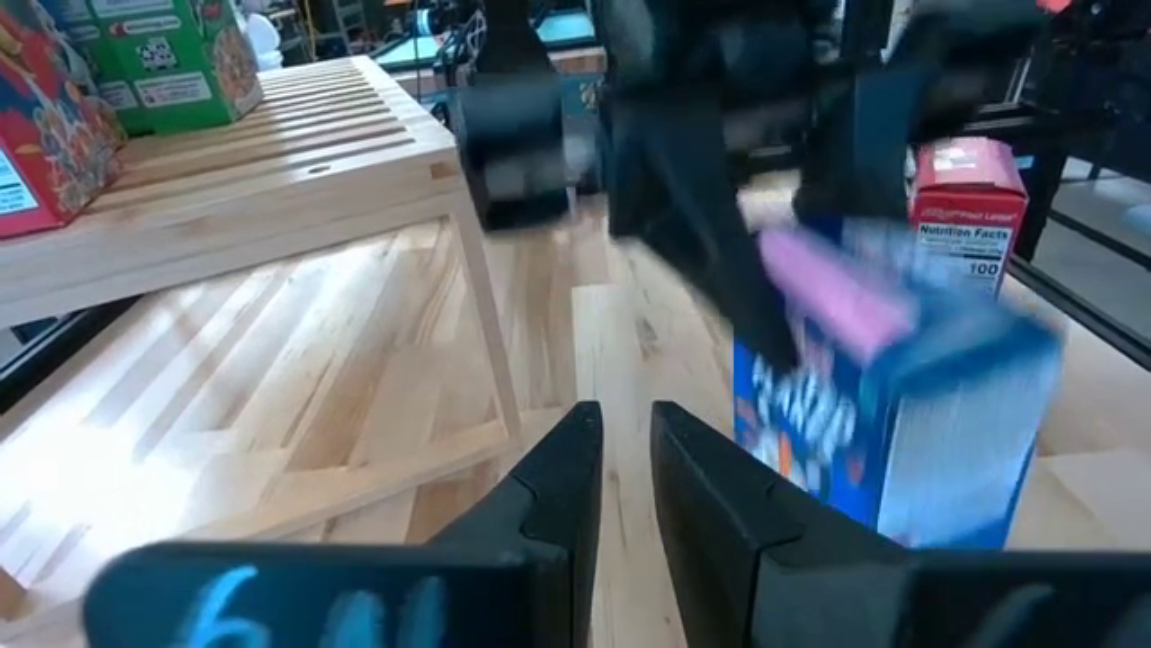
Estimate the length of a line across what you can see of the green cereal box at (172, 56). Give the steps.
Real size ≈ 7.3 cm
Endpoints: (122, 73), (242, 34)
Size in pixels = sqrt((242 - 122)^2 + (73 - 34)^2) = 126 px
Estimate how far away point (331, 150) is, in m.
0.25
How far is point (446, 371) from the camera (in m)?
0.39
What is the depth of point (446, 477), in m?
0.31
